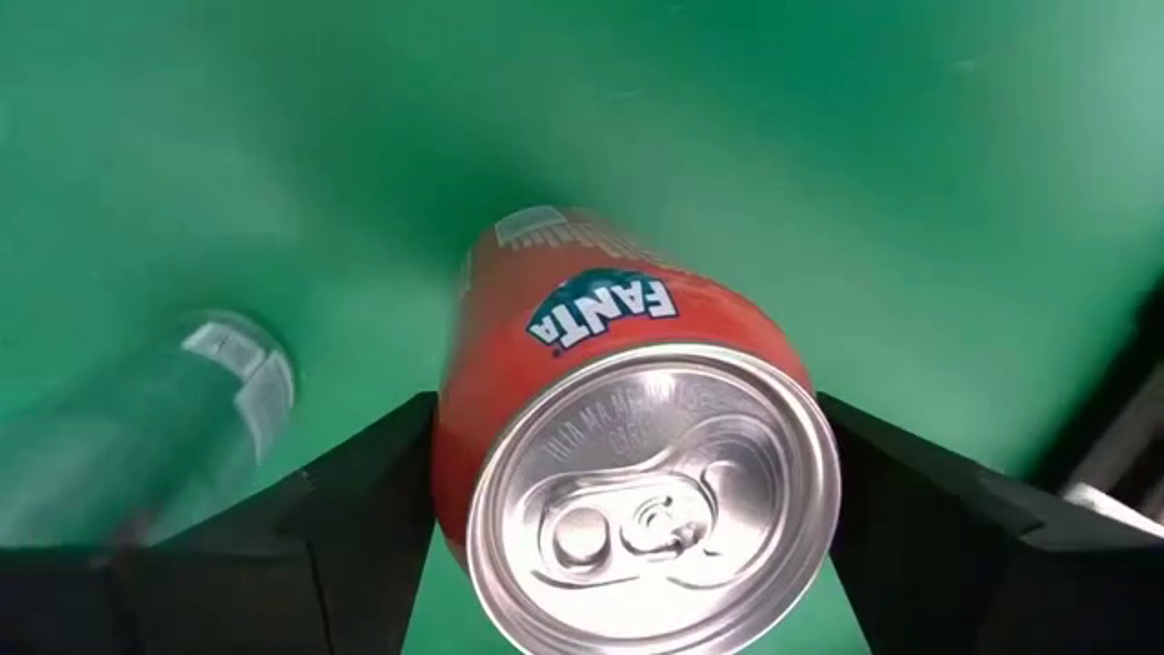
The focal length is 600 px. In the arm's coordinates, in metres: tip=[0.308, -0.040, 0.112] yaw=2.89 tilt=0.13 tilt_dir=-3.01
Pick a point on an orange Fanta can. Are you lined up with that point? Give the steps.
Orange Fanta can: pixel (628, 457)
Spot straight below the gripper: (636, 423)
Offset right in the picture: about -0.008 m
Offset up in the picture: about 0.009 m, ignoring height (the point only appears below the landing spot because of the viewpoint)
Picture right, in the arm's axes = (cos(yaw), sin(yaw)) = (cos(2.89), sin(2.89)) = (-0.969, 0.249)
Picture up, in the arm's axes = (-sin(yaw), cos(yaw)) = (-0.249, -0.969)
Move = offset right * picture right + offset up * picture up = -0.008 * (-0.969, 0.249) + 0.009 * (-0.249, -0.969) = (0.006, -0.011) m
Goal = tip + move = (0.308, -0.040) + (0.006, -0.011) = (0.314, -0.051) m
Length of the move = sqrt(0.006^2 + (-0.011)^2) = 0.013 m
Lined up (within 0.02 m)? 0.013 < 0.02, so yes
